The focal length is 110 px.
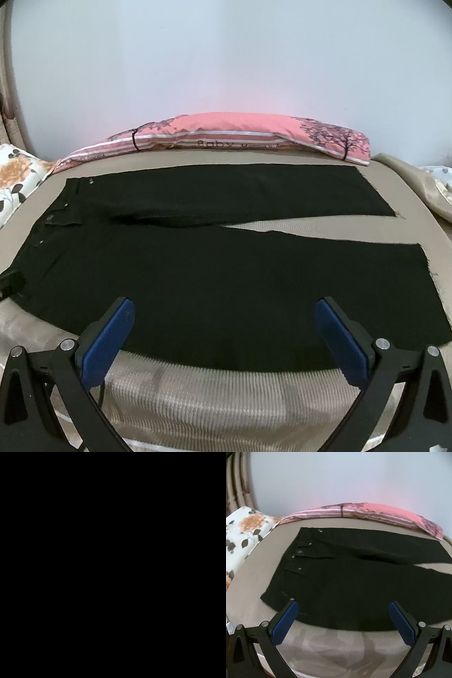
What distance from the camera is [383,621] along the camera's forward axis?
18.4 cm

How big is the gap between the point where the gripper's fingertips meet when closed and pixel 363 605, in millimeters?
108

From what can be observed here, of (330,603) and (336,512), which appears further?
(336,512)

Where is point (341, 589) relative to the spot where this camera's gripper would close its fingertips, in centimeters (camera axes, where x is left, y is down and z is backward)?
(-0.2, 1.7, -11.5)

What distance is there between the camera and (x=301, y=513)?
535 millimetres

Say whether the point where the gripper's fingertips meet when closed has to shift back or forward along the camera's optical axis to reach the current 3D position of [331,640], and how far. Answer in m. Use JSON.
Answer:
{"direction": "forward", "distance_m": 0.033}

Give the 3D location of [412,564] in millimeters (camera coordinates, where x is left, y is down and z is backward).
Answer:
(-248, -4, -302)

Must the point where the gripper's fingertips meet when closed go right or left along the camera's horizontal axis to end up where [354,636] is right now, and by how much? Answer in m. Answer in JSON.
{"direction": "right", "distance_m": 0.022}

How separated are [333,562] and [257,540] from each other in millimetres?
436

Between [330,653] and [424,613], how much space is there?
0.24 m

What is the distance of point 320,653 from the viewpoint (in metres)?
0.14

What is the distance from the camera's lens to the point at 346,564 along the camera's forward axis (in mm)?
296

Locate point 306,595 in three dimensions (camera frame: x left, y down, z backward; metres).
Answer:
(0.074, 0.070, -0.230)

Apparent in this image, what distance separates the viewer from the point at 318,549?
0.34 metres

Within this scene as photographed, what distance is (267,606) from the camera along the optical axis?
213mm

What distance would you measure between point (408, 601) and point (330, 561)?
0.780 feet

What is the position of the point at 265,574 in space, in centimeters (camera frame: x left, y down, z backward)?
(24.0, 2.9, -28.8)

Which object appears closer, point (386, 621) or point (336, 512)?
point (386, 621)

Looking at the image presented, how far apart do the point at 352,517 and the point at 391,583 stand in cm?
40.4

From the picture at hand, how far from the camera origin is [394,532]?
0.45 metres

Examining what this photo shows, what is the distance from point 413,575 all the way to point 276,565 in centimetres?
44.0

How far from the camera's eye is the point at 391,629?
169 mm

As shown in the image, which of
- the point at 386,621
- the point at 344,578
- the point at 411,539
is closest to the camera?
the point at 386,621

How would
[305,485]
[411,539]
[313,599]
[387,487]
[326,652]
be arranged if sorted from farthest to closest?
[305,485]
[387,487]
[411,539]
[313,599]
[326,652]

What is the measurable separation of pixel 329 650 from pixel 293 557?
0.28 metres

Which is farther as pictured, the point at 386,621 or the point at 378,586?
the point at 378,586

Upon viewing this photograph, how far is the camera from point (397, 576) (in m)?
0.27
